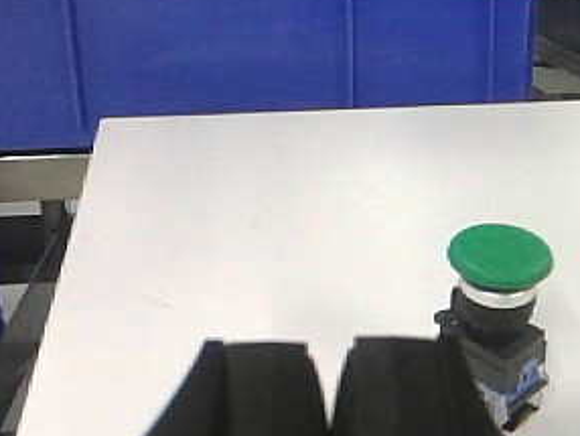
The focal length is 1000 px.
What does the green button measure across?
3.6 cm

